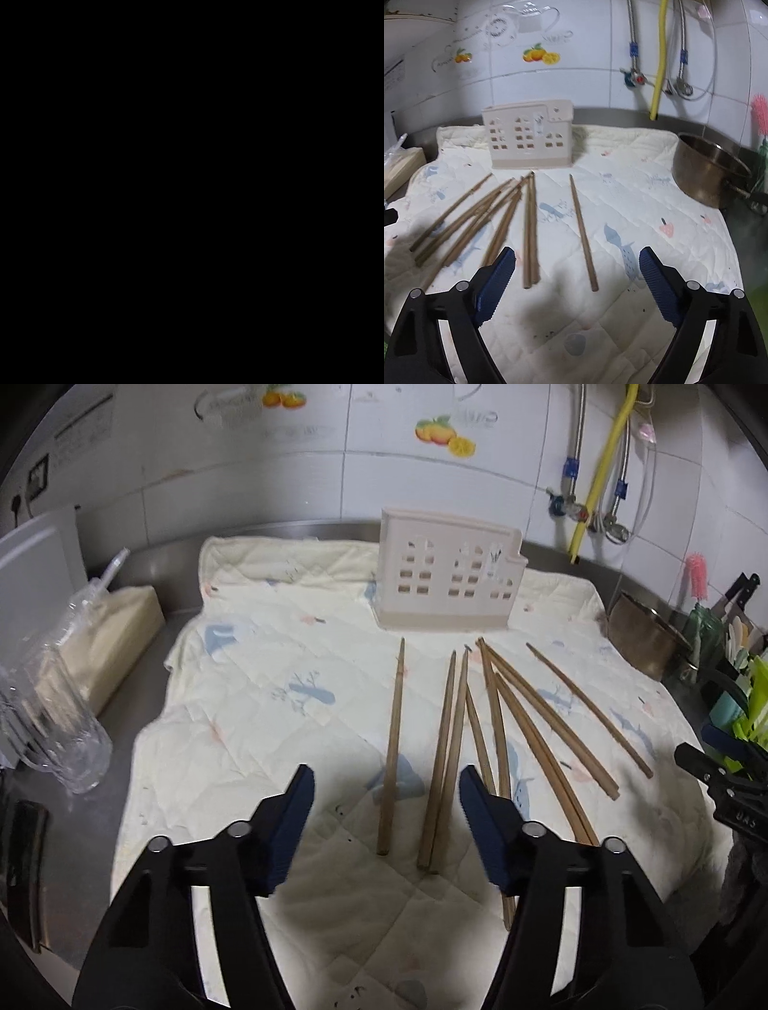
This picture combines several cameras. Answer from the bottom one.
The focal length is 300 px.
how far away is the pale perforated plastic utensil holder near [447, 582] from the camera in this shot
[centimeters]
Somewhere near 32.7 centimeters.
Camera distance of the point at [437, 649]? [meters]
The depth is 0.337 meters.
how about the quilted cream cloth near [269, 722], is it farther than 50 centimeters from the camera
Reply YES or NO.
NO.
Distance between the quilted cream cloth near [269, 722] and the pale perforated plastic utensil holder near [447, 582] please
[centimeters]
About 24.8 centimeters, straight-line.
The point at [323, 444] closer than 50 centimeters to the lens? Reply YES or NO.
YES.
